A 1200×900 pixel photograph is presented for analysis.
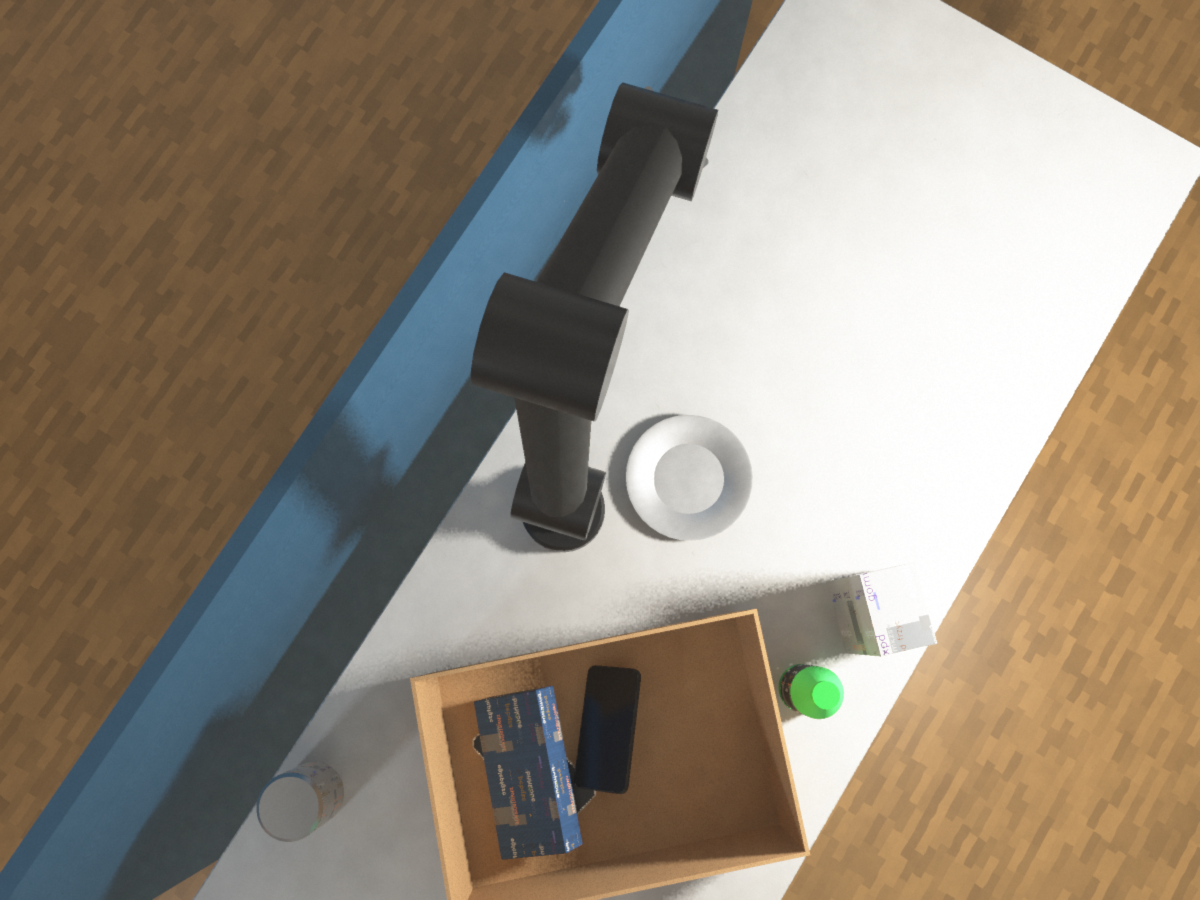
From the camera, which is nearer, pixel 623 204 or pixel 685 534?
pixel 623 204

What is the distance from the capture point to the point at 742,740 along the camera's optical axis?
1343 millimetres

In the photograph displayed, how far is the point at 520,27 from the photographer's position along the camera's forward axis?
7.236ft

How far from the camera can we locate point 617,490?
1.39 meters

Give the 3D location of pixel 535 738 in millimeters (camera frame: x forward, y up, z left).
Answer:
(1275, -331, 74)

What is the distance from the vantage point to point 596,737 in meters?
1.32

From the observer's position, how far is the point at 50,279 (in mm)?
2122

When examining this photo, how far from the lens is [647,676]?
1355 mm

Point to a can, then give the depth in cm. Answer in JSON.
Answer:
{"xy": [299, 801], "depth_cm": 122.8}

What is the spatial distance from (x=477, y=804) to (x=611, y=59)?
87.7 cm

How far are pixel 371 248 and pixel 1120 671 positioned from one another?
159.1 cm

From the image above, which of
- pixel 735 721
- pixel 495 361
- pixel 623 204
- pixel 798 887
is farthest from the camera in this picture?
pixel 798 887

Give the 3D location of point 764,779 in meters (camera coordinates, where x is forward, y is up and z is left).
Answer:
(1.336, -0.396, -0.198)

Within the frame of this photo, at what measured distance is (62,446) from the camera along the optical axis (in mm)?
2071

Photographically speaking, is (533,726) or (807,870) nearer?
(533,726)

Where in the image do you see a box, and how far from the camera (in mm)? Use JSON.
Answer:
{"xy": [528, 774], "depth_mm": 1277}

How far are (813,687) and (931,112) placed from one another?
30.71 inches

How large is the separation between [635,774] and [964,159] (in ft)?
2.94

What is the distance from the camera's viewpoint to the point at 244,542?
3.470 ft
